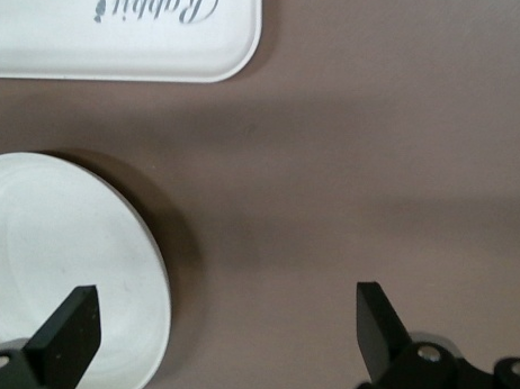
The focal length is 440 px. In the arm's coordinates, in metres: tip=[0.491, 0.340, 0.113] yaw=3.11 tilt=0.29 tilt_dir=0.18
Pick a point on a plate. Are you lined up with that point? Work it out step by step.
Plate: pixel (33, 227)
Spot straight below the gripper: (290, 197)
Error right in the image ~ -0.197 m
Error up in the image ~ -0.039 m
Image right, in the arm's axes = (cos(yaw), sin(yaw)) = (cos(3.11), sin(3.11)) = (-1.000, 0.032)
Image up, in the arm's axes = (-sin(yaw), cos(yaw)) = (-0.032, -1.000)
Move = error right * image right + error up * image up = -0.197 * (-1.000, 0.032) + (-0.039) * (-0.032, -1.000) = (0.198, 0.033) m
Target = tip + move = (0.491, 0.340) + (0.198, 0.033) = (0.689, 0.373) m
Length of the move = sqrt(0.198**2 + 0.033**2) = 0.201 m
Lined up (within 0.02 m)? 0.201 >= 0.02, so no
